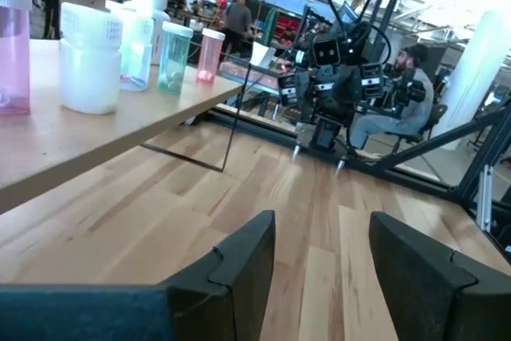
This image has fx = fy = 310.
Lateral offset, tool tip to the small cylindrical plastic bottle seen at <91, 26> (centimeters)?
13.3 centimetres left
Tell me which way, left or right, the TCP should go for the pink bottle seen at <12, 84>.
left
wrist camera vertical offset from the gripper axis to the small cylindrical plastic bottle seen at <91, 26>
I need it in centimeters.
7.5 centimetres up
